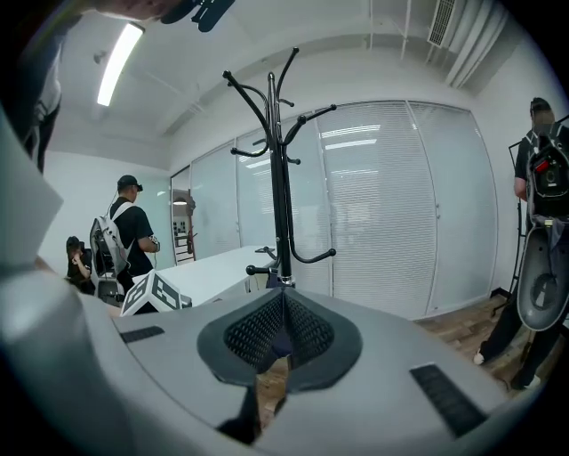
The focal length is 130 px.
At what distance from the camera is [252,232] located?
150.3 cm

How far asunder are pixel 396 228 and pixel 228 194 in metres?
1.899

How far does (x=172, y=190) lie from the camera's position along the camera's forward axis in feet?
7.563

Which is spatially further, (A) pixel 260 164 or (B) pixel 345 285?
(A) pixel 260 164

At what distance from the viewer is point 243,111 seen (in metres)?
1.523

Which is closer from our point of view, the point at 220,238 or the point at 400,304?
the point at 400,304

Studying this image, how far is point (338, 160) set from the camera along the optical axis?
46.38 inches

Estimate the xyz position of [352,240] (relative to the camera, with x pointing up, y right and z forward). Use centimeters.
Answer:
(-13.8, 62.2, 117.2)

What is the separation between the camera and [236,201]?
1572 mm

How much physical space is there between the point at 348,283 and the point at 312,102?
78.00 inches

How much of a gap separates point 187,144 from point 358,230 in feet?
10.407

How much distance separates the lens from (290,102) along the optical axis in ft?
1.496

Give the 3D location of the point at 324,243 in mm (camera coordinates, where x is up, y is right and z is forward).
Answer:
(-179, 373, 1270)

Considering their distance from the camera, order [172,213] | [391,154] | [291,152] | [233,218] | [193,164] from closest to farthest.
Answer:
[391,154]
[291,152]
[233,218]
[193,164]
[172,213]

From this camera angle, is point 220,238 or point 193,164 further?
point 193,164

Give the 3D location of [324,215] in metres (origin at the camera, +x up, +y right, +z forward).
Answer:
(0.088, 0.367, 1.257)

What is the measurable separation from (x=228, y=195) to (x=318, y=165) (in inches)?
45.36

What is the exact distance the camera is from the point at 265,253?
3.556 ft

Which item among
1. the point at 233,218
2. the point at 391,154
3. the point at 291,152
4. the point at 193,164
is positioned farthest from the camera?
the point at 193,164

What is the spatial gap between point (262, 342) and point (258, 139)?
70.93 inches

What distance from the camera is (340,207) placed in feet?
3.941

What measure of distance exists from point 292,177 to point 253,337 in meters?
1.403

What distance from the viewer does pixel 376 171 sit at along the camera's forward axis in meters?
1.053
